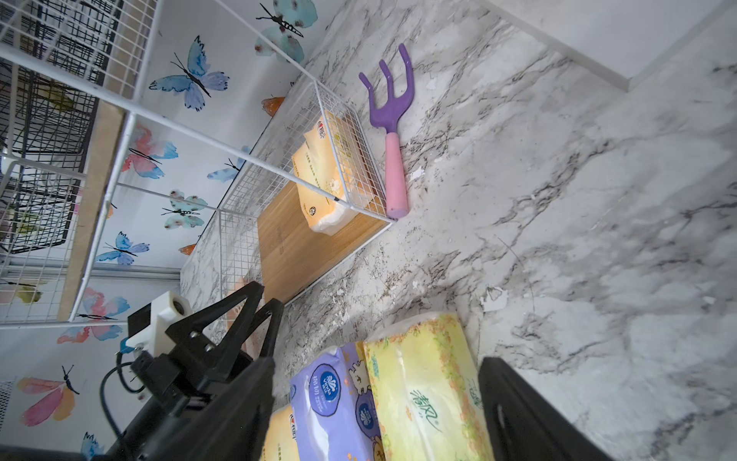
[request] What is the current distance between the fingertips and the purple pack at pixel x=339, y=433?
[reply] 201 mm
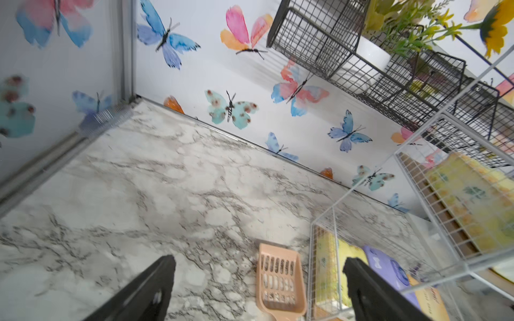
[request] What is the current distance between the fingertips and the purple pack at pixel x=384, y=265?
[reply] 391 mm
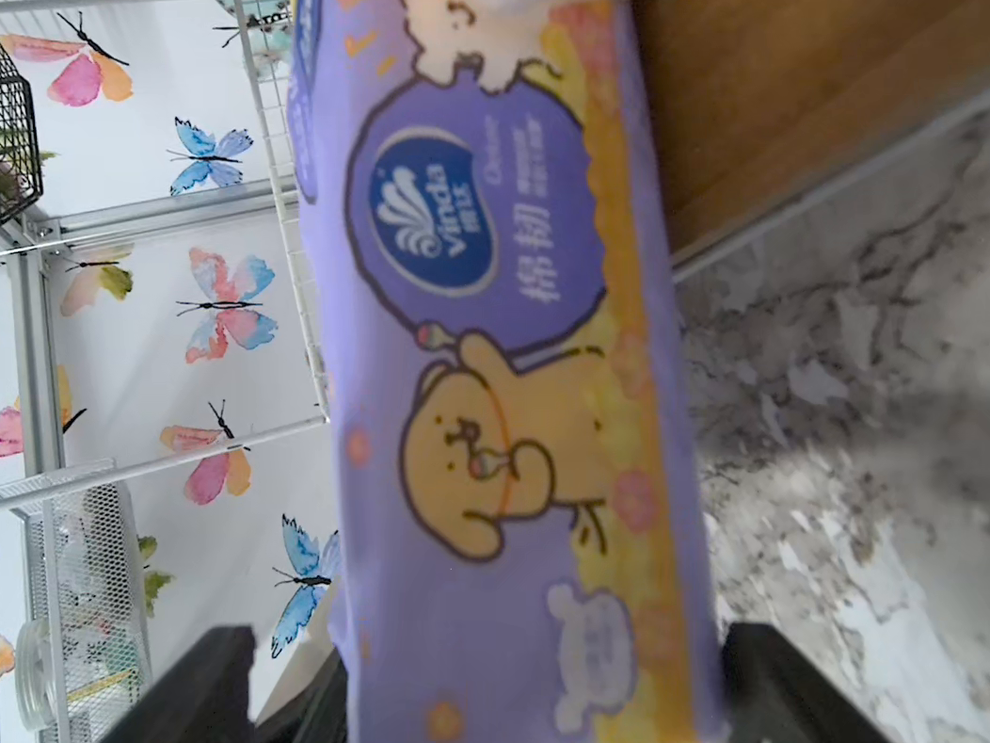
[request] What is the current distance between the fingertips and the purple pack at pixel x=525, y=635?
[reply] 18 mm
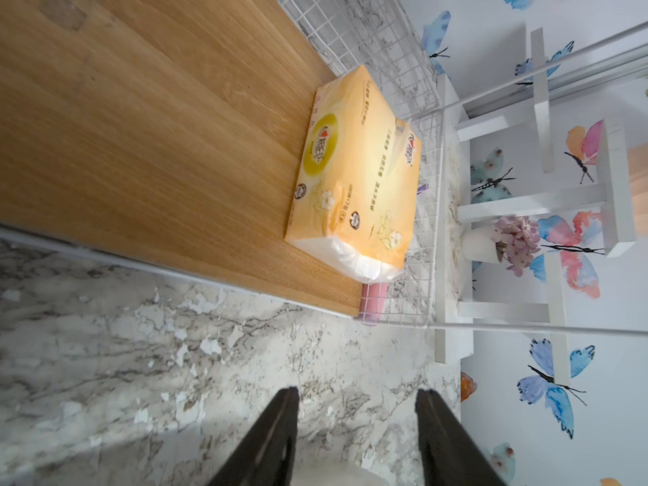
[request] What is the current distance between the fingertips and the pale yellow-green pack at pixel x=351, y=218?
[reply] 101 mm
